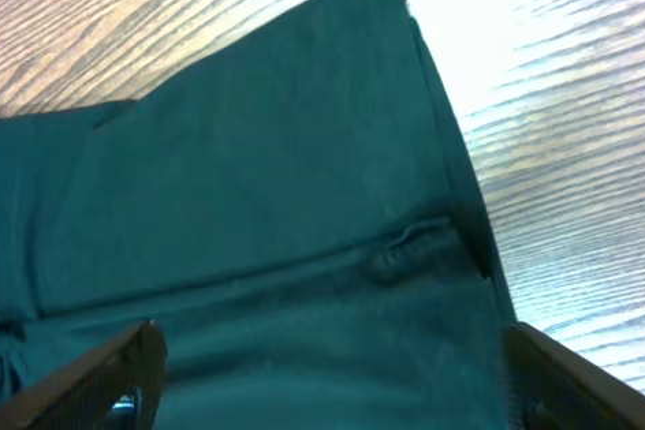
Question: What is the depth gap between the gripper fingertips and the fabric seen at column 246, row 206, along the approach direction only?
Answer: ~19.6 cm

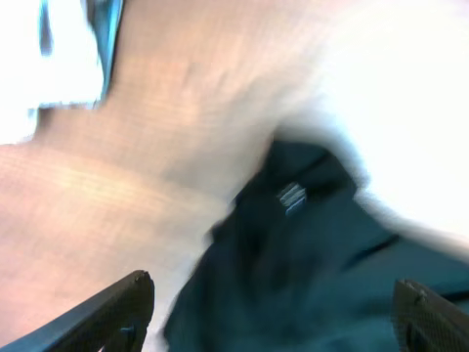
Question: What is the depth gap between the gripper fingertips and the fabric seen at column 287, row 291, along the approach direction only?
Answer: ~17.0 cm

